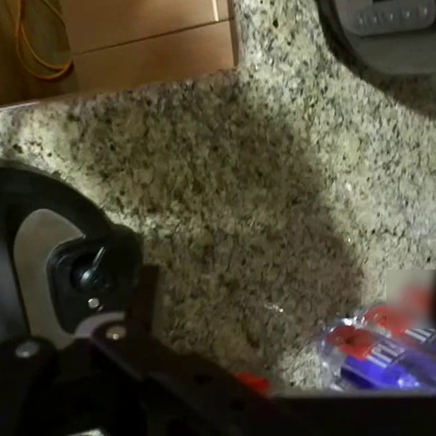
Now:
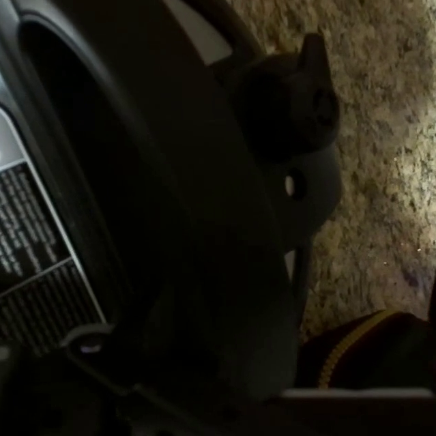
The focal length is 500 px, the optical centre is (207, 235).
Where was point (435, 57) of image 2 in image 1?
[323, 209]
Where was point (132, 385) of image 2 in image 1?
on the gripper
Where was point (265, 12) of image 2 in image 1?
[177, 185]
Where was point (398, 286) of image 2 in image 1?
[239, 346]
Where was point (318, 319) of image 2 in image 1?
hidden
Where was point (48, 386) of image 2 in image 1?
on the gripper
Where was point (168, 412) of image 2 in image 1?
on the gripper
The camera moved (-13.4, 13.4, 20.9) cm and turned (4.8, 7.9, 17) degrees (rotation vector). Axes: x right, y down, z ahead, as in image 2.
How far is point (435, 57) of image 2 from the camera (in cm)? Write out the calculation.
Same point in image 1: (323, 209)
Lens distortion: small
Corrected for the turn = (323, 209) rotated by (-4.8, -7.9, -17) degrees = (247, 229)
Shift in x = 247 - 435 = -188 px
Pixels from centre = 247 - 207 = 40 px
Depth = (focal length · move right - pixels from centre · move ahead) / shift = (500 · (-13.4) - 40 · 20.9) / (-188) = (-6700 - 836) / (-188) = -7536 / (-188) = 40.1 cm
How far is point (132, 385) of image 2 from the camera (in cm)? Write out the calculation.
Same point in image 1: it moves with the camera, so can't triangulate
Depth ≈ 9.8 cm
